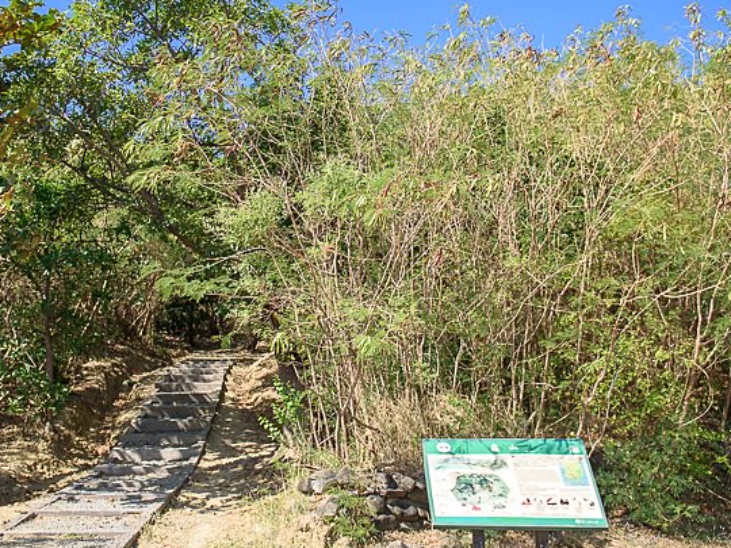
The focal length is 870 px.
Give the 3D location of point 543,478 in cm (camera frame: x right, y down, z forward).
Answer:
(95, 110, 492)

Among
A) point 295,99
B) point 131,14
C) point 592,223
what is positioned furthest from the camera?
point 131,14

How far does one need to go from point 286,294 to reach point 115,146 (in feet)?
10.1

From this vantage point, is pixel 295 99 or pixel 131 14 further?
pixel 131 14

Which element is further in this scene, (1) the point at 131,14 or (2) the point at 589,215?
(1) the point at 131,14

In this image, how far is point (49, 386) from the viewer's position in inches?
306

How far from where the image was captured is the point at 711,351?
234 inches

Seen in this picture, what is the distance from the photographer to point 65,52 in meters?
7.96

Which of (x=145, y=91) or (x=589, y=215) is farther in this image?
(x=145, y=91)

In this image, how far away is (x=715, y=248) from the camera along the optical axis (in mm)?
5940

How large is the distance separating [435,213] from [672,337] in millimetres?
1821

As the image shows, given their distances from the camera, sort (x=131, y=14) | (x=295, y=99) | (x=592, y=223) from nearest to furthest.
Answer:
(x=592, y=223)
(x=295, y=99)
(x=131, y=14)

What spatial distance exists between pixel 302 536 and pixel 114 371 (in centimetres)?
532

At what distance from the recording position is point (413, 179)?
576cm

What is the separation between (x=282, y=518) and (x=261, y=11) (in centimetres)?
489

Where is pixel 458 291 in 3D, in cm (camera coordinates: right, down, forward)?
(62, 11, 603)

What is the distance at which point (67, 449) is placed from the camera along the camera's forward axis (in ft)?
27.7

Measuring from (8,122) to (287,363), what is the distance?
333 cm

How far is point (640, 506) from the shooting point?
6.01 m

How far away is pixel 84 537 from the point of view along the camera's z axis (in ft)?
19.1

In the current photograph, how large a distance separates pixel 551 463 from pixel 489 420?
114 centimetres

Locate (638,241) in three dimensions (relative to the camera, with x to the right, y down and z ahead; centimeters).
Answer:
(182, -23, 606)

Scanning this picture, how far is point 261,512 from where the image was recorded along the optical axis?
20.7ft
